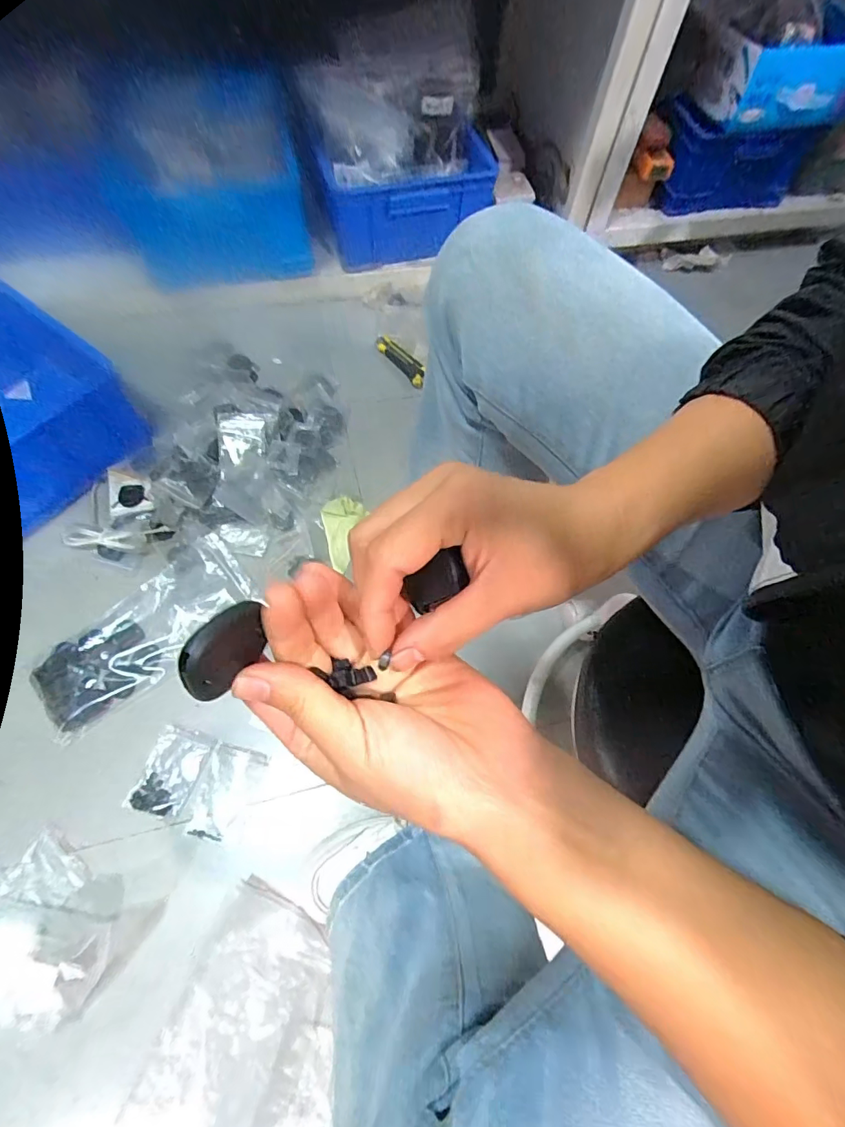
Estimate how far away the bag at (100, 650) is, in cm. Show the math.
Edge pixels: (31, 686), (178, 587)
Real size ≈ 23.3 cm
Size in the image = √((178 - 31)² + (686 - 587)²) = 177 px
Focal length ≈ 470 px
Distance = focal length × real size / size in the image = 470 × 23.3 / 177 = 61.9 cm
